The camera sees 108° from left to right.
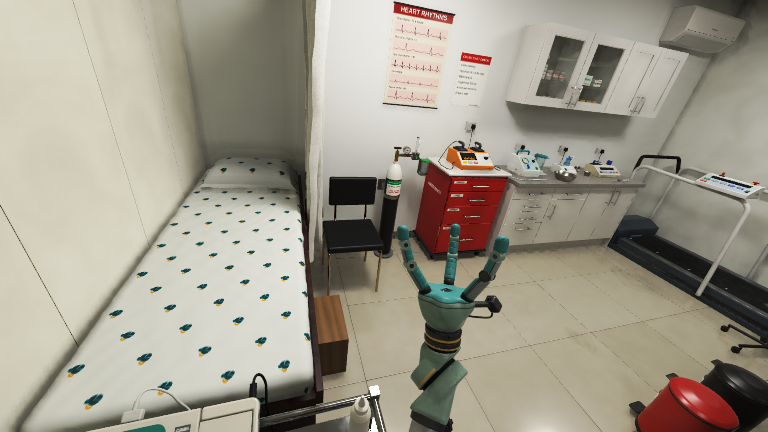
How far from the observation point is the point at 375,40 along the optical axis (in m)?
2.172

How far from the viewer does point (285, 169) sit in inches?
82.15

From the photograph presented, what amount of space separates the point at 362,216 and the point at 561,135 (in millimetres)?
2350

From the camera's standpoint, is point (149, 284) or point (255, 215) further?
point (255, 215)

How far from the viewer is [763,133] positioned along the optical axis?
2.868 meters

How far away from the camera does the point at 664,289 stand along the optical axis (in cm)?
285.2

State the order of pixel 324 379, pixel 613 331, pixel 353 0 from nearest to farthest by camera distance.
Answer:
pixel 324 379 < pixel 353 0 < pixel 613 331

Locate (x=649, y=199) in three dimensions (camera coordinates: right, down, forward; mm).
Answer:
(3556, -221, 3801)

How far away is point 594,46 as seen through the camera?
239.0 cm

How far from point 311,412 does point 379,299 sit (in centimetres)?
157.8

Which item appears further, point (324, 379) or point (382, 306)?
point (382, 306)

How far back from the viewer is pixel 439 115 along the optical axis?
260.2cm

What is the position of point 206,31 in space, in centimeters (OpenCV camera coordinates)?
(-116.9, -121.5, 187.0)

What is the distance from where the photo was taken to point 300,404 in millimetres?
877

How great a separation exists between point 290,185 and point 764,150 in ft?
15.124

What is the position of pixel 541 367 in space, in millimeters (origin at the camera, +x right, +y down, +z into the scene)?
(1044, 1004, 1882)

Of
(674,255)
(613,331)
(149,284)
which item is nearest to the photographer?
(149,284)

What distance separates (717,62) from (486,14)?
9.844 ft

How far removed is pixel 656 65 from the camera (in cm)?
266.4

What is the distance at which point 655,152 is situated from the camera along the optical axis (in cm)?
367.7

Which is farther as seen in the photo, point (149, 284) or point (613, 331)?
point (613, 331)

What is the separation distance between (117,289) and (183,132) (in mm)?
1121

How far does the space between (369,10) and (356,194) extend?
1.349m
